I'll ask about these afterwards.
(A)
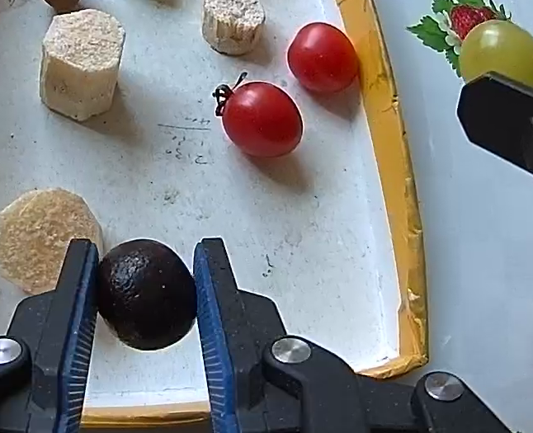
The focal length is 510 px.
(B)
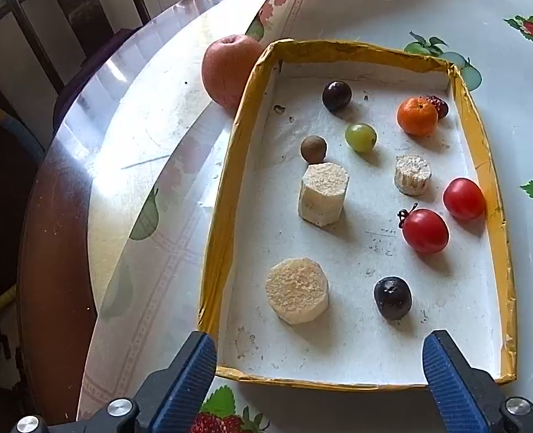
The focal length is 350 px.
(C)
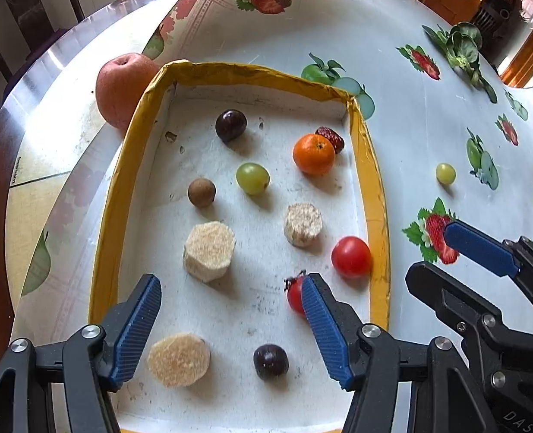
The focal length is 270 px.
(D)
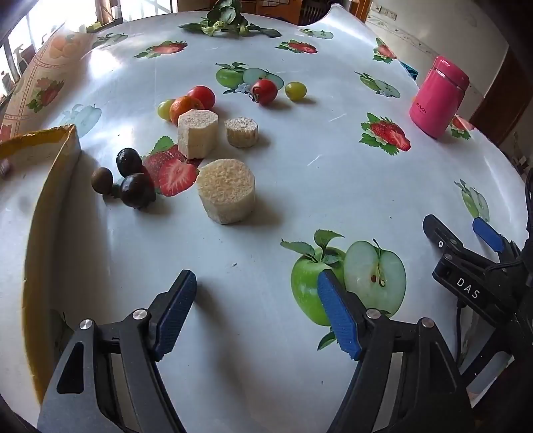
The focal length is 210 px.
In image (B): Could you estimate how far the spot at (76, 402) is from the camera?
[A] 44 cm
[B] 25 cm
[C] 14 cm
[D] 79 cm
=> [B] 25 cm
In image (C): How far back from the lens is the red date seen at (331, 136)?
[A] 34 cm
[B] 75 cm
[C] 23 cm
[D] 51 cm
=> [C] 23 cm
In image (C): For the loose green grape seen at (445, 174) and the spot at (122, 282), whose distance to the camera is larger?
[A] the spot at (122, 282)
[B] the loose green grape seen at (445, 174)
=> [B] the loose green grape seen at (445, 174)
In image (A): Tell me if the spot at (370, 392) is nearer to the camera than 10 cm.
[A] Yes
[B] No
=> [A] Yes
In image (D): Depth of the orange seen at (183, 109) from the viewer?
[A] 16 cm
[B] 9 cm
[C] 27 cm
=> [A] 16 cm
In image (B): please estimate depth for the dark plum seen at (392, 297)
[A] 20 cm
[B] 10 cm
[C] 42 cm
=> [A] 20 cm
